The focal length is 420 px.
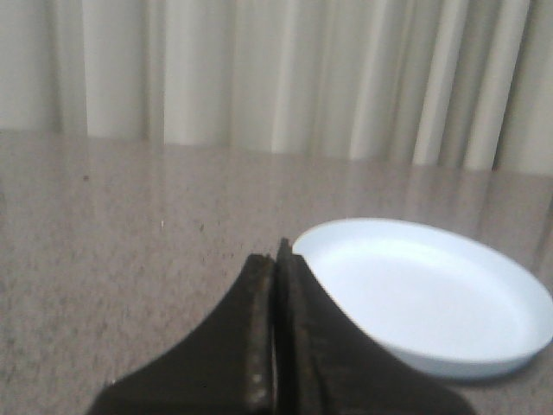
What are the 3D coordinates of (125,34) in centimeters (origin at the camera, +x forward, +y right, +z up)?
(67.4, -24.0, 24.3)

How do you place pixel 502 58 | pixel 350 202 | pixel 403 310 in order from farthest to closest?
1. pixel 502 58
2. pixel 350 202
3. pixel 403 310

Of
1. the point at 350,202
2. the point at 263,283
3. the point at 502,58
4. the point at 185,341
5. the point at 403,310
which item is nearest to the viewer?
the point at 185,341

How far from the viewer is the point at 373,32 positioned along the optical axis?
650 millimetres

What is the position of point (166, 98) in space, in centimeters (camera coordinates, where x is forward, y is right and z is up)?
(70.1, -18.3, 14.9)

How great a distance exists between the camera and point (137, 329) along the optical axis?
0.26m

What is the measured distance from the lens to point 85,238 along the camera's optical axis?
0.37 metres

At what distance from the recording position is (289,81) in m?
0.68

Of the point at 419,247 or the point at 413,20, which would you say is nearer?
the point at 419,247

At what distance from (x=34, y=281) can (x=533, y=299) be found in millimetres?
353

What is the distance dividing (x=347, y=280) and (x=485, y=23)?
0.54 metres

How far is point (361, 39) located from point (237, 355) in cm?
66.8

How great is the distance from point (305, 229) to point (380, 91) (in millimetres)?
357

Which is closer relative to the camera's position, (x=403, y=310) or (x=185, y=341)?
(x=185, y=341)

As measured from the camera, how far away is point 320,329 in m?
0.08

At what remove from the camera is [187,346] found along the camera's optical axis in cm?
6.8

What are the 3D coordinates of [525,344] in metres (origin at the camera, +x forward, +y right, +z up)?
(0.270, 0.157, -0.099)

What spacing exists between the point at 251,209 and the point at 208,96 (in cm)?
30.8

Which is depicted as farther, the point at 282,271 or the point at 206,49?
the point at 206,49

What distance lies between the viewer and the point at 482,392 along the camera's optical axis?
0.762 feet

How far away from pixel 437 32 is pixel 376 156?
0.693 feet

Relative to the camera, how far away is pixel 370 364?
0.213 ft

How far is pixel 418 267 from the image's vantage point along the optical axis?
1.192 ft
